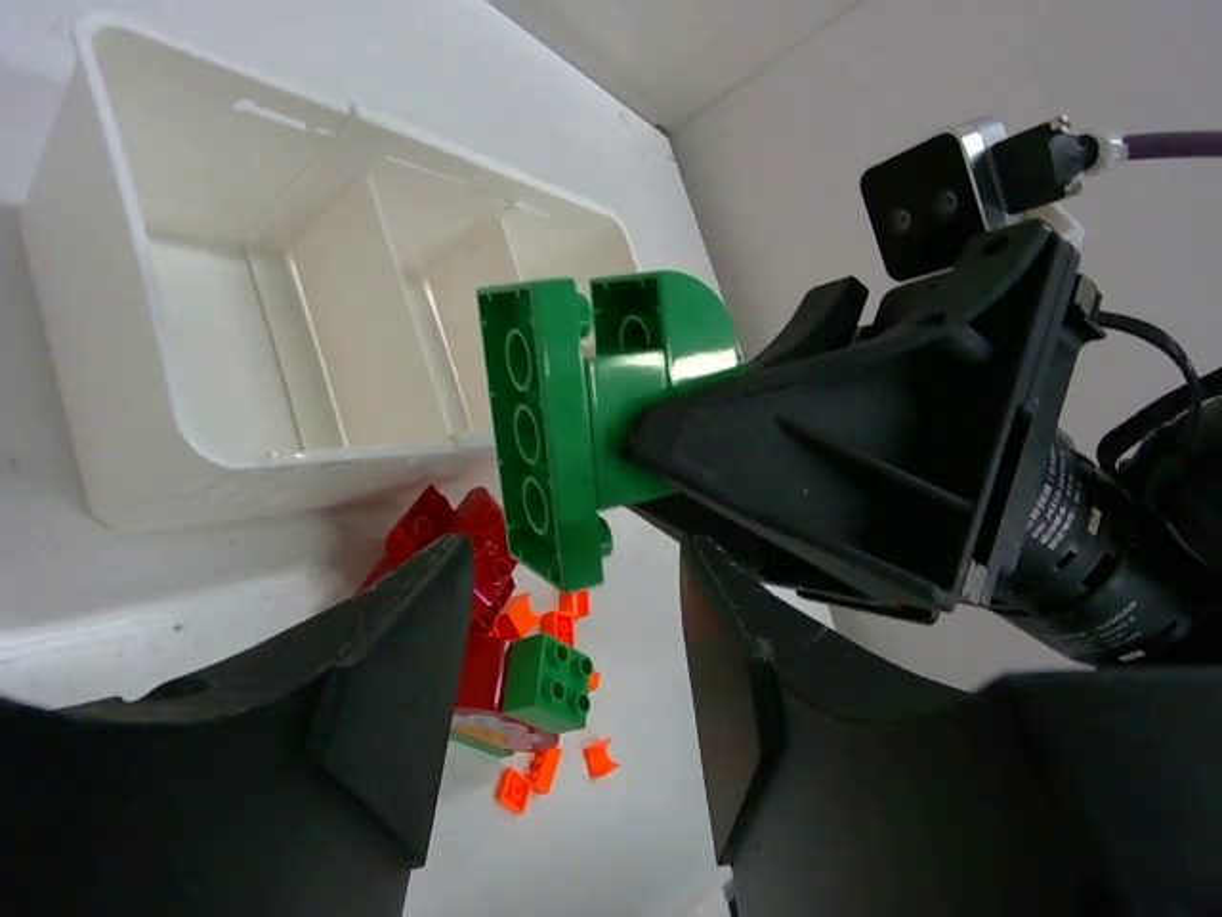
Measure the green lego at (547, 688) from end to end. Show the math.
Actual size ~ 3.8 cm
Opposite edges: (542, 728), (555, 638)
Size in pixels = sqrt((555 - 542)**2 + (728 - 638)**2) = 91 px
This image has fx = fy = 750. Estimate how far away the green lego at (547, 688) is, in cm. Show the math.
Distance = focal length * actual size / size in pixels = 750 * 3.8 / 91 = 31.3 cm
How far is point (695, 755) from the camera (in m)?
0.48
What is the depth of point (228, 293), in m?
0.32
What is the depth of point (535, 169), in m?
0.59
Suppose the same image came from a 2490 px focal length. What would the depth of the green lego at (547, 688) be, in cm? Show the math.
Distance = focal length * actual size / size in pixels = 2490 * 3.8 / 91 = 104.0 cm
